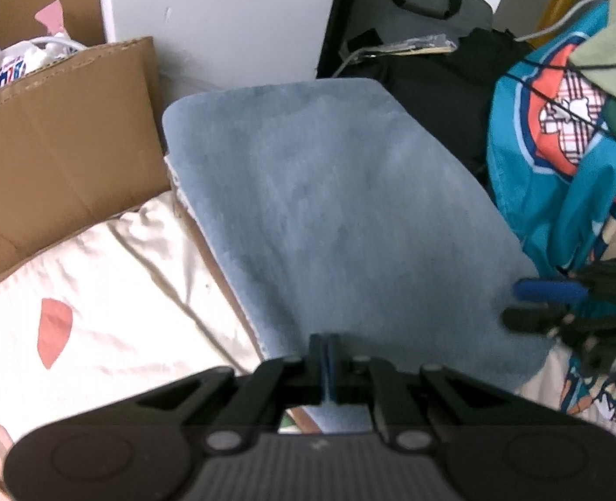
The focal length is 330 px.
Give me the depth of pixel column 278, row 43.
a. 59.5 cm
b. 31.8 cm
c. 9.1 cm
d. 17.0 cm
b. 31.8 cm
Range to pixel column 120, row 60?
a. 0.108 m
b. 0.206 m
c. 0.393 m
b. 0.206 m
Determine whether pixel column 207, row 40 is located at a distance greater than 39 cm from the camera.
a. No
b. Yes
a. No
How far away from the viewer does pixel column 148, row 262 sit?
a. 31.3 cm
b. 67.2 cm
a. 31.3 cm
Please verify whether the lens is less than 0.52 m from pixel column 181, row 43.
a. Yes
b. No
a. Yes
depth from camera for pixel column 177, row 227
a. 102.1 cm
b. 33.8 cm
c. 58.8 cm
b. 33.8 cm
